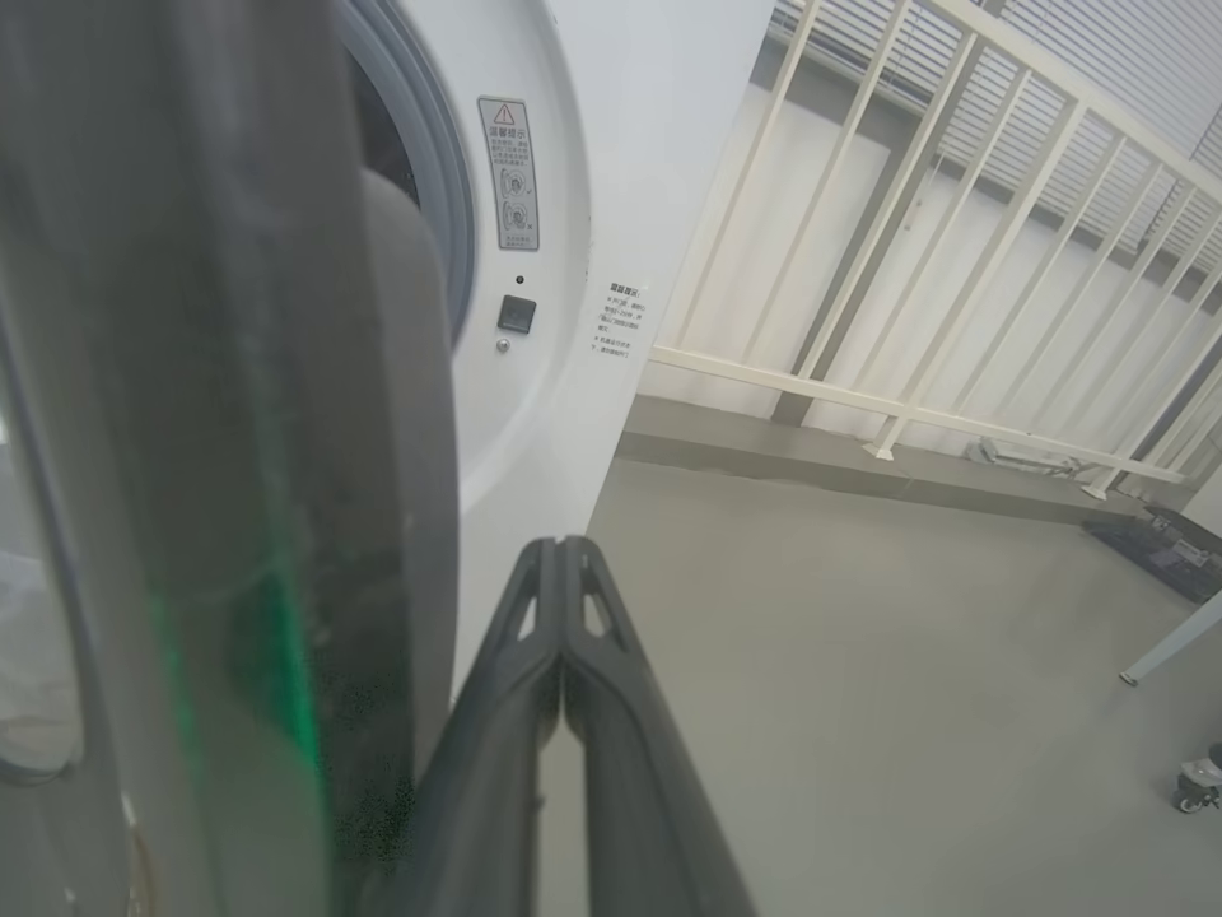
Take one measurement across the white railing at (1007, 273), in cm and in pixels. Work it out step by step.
Actual size ≈ 73.0 cm
Edge pixels: (937, 425), (1094, 87)
Size in the image = √((1094 − 937)² + (425 − 87)²) = 373 px
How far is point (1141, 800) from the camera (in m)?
0.82
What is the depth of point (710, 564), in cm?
104.6
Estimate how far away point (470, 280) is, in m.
0.37
